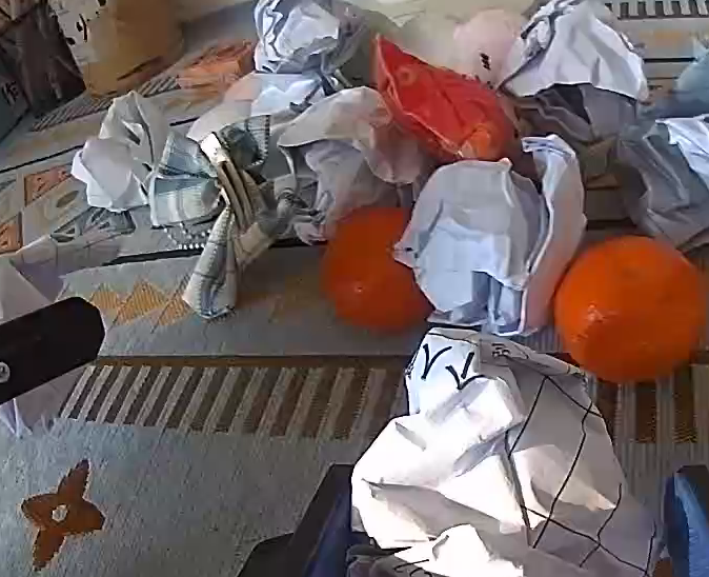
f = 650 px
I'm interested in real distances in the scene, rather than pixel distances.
As the crow flies, the spot at pixel 437,569 to the spot at pixel 695,147 is five inches.
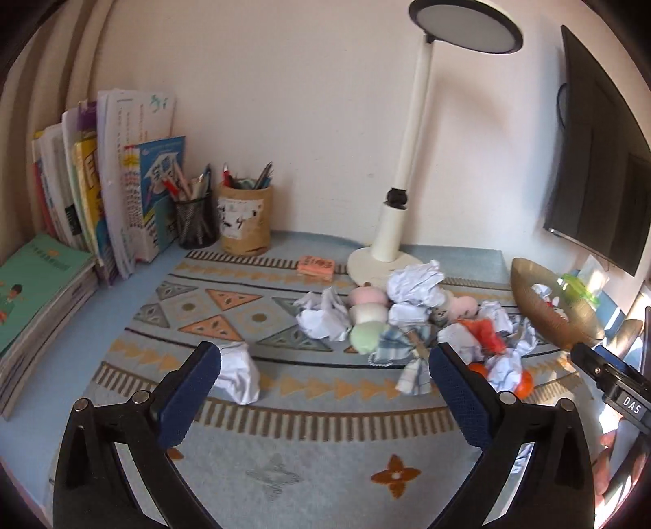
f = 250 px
As the crow flies, the spot at pixel 320,330 to the spot at pixel 490,280 is seventeen inches.
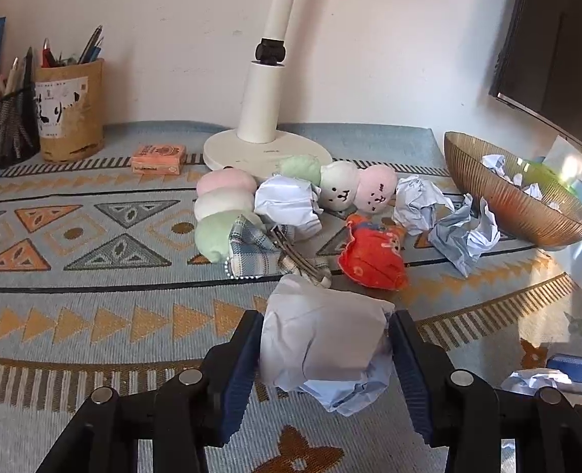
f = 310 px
As the crow flies, the spot at pixel 317,255 to the spot at pixel 527,378 is seven inches.
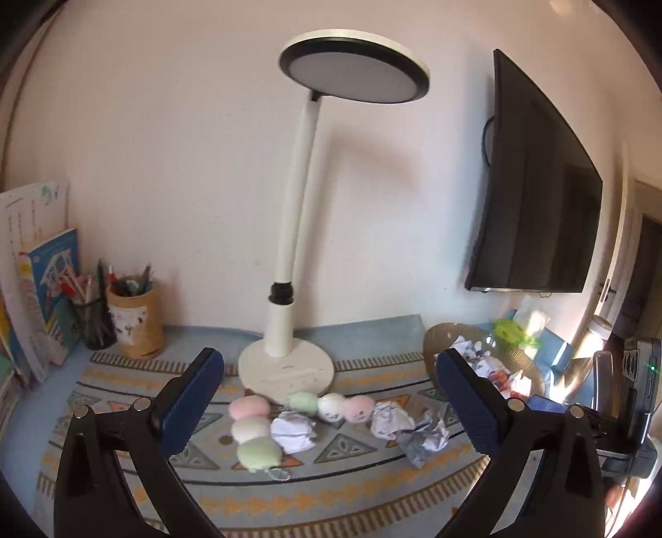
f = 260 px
As the crow flies, the spot at pixel 494,341 to the spot at pixel 265,487 is twenty inches.
